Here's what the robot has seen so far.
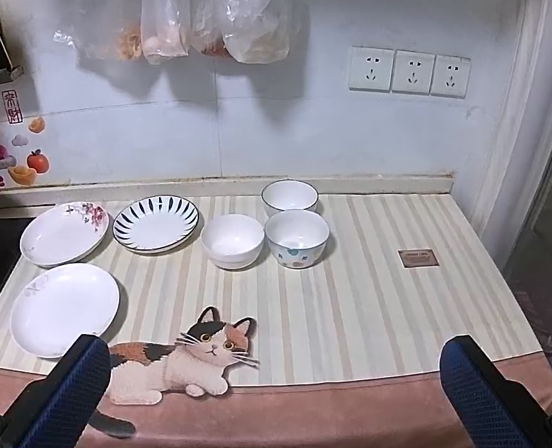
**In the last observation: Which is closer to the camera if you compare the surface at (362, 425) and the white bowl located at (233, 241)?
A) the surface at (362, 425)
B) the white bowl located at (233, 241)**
A

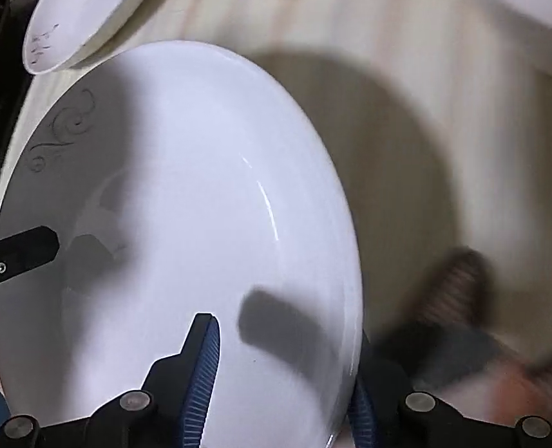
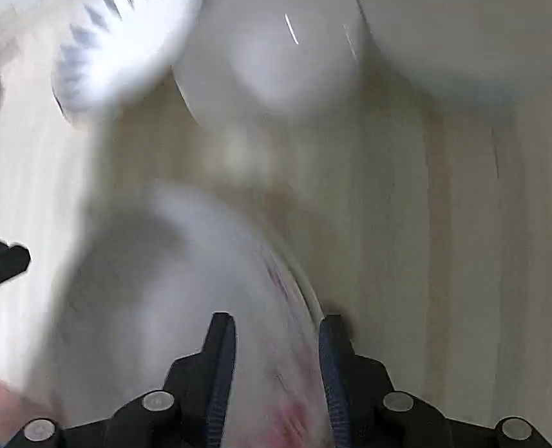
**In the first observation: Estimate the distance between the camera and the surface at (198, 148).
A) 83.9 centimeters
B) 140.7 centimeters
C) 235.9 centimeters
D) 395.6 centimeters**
A

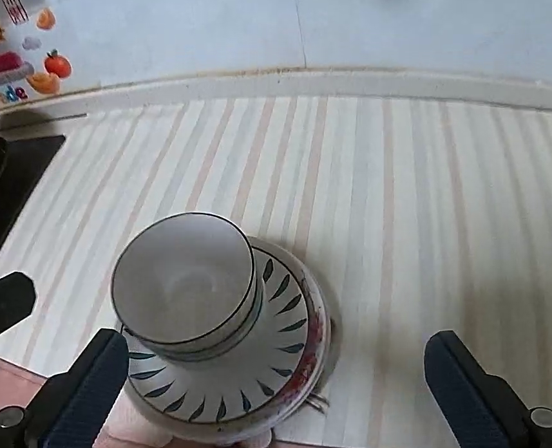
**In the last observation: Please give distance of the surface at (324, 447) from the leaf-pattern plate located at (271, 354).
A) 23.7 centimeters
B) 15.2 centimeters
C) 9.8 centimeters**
C

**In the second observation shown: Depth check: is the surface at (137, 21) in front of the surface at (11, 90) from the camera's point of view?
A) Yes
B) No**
A

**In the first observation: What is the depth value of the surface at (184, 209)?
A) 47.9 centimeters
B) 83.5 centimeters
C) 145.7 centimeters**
B

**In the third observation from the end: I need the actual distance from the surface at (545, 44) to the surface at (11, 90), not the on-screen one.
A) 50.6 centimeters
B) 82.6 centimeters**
A

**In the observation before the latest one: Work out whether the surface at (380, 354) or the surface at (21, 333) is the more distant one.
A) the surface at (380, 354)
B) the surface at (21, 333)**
B

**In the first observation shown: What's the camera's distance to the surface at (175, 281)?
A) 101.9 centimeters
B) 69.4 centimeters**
B

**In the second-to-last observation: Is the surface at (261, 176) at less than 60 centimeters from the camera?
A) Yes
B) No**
A

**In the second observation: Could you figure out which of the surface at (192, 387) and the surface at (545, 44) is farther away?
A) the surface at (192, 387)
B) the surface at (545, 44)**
B

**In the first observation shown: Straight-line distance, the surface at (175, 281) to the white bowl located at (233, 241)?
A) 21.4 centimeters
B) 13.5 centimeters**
B

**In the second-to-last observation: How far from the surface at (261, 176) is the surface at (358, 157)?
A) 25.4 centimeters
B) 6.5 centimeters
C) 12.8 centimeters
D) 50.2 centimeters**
B

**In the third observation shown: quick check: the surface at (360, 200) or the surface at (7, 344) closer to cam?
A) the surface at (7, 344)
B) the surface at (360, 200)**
B

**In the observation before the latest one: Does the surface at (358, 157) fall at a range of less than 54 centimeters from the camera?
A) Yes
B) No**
A

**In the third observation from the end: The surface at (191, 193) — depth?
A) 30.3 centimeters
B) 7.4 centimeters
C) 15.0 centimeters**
C

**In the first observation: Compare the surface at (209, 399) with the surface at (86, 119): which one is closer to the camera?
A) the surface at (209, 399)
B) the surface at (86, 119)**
A

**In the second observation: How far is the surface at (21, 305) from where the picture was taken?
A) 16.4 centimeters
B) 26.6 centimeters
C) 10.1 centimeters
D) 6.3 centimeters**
A

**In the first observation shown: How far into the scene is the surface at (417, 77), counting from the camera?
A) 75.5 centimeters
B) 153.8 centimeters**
A

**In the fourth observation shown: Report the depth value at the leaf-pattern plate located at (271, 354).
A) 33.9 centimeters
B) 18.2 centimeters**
A

